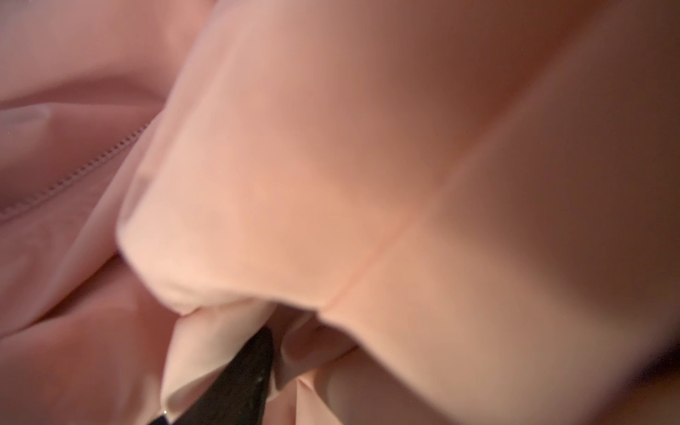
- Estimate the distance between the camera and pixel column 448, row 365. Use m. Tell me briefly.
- Approximately 0.063 meters.
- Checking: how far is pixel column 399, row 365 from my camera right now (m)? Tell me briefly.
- Somewhere near 0.068 meters.
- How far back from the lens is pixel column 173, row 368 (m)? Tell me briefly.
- Looks like 0.078 meters.
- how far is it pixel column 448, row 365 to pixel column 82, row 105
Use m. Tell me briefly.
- Roughly 0.129 meters.
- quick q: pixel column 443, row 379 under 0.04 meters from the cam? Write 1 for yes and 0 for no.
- 0
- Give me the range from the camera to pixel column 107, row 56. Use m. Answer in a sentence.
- It's roughly 0.075 meters from the lens.
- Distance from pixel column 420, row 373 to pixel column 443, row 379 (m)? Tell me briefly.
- Approximately 0.006 meters.
